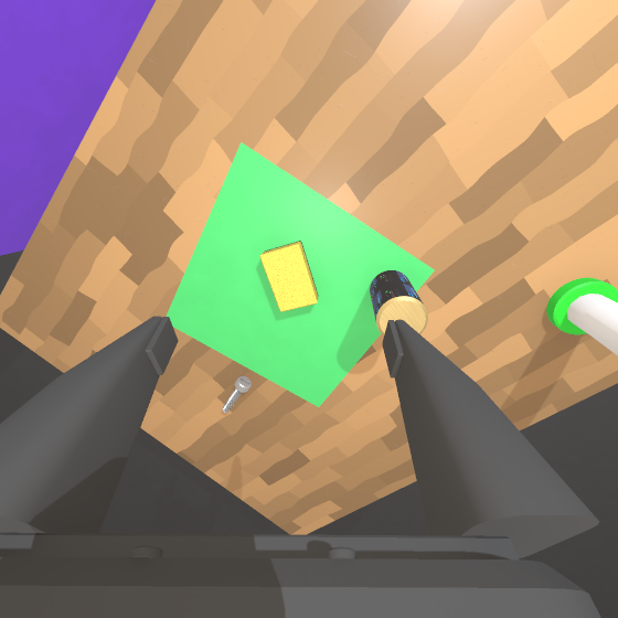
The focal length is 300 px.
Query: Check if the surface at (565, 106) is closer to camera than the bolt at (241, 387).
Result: yep
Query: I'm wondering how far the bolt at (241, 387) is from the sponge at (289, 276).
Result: 25.2 cm
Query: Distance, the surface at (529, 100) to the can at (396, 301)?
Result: 30.5 cm
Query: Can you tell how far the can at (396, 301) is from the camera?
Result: 37.7 cm
